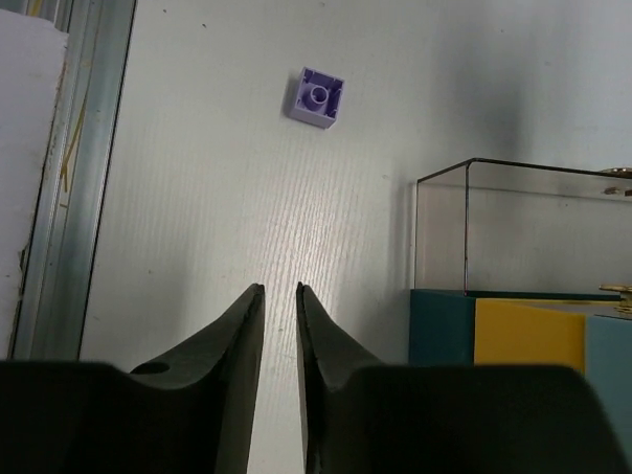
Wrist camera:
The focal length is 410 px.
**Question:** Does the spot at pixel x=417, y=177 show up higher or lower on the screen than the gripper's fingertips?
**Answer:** higher

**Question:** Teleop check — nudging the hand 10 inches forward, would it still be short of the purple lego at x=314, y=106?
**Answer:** no

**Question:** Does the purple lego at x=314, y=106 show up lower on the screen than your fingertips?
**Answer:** no

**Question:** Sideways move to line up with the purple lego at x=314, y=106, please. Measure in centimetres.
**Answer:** 1.7 right

